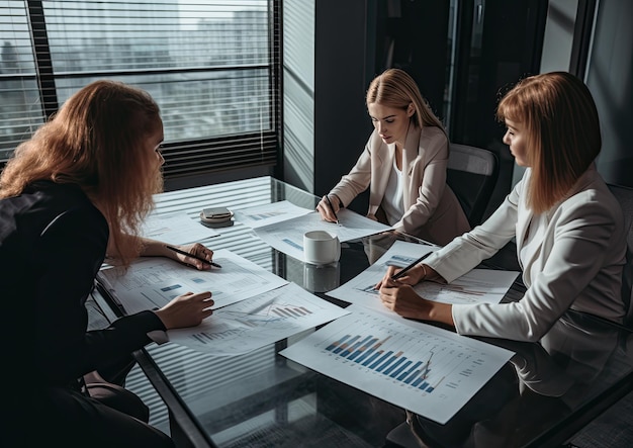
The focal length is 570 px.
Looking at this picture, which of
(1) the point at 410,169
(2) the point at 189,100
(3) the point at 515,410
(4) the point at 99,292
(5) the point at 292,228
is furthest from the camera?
(2) the point at 189,100

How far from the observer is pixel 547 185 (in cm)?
122

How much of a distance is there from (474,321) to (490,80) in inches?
90.1

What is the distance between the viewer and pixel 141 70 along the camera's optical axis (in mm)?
2682

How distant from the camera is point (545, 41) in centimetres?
266

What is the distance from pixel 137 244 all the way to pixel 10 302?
0.48 metres

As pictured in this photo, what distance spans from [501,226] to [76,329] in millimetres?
1043

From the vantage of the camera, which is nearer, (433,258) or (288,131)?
(433,258)

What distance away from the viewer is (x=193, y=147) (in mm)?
2904

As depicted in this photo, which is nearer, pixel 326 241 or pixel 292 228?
pixel 326 241

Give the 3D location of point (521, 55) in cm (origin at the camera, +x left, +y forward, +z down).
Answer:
(-103, 284, -85)

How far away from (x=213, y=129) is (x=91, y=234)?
2029mm

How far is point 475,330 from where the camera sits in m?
1.08

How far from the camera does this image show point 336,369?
0.97 meters

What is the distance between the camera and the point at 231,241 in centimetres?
164

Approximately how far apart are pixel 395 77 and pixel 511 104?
79 centimetres

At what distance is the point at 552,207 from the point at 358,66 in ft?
6.50

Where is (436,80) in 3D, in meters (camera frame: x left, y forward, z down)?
(-0.68, 3.20, -0.81)

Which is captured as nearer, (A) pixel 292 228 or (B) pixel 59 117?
(B) pixel 59 117

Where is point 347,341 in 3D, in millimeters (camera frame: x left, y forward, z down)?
(-58, 1058, 219)

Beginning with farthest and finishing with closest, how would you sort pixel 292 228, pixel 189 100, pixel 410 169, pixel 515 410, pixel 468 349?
pixel 189 100 > pixel 410 169 > pixel 292 228 > pixel 468 349 > pixel 515 410

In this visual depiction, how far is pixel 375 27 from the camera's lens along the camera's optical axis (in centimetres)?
297

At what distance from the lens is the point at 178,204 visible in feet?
6.62
